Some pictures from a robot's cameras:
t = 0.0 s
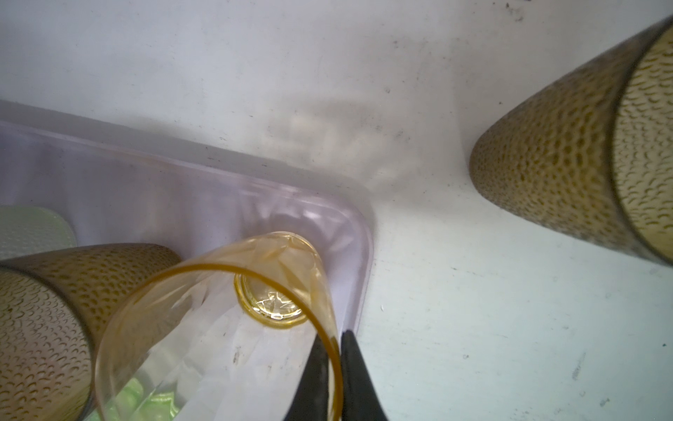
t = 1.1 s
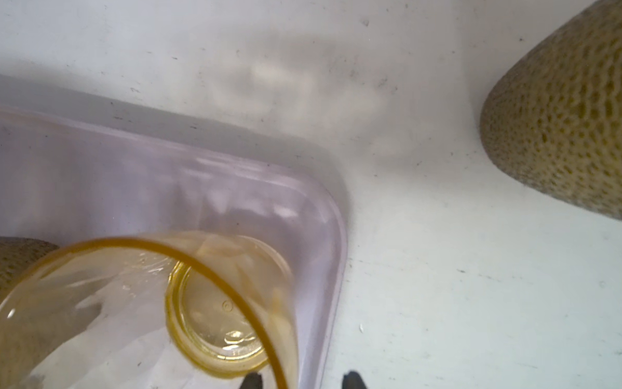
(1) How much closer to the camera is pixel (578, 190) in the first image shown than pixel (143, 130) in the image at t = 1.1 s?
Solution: 0.088 metres
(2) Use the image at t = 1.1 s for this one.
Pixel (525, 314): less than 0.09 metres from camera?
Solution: no
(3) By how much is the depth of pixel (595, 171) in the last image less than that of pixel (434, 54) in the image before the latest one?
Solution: 0.055 metres
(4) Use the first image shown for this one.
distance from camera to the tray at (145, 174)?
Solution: 0.160 metres
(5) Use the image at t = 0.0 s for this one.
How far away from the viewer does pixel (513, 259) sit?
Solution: 0.165 metres
